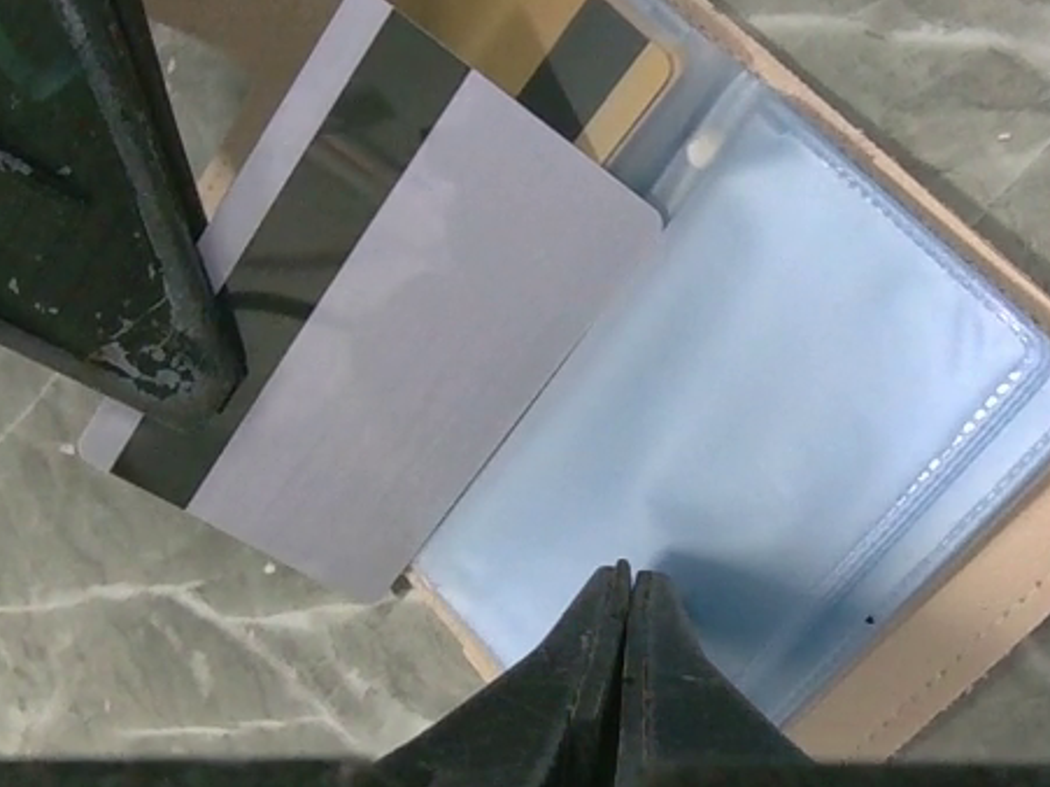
**Would moving the thin pale credit card at pixel <422, 247> rightward in the camera view bring it horizontally closer to the wallet?**
yes

**Does nudging the thin pale credit card at pixel <422, 247> on its right side, as the camera sees it, move it closer or farther, relative to the wallet?**
farther

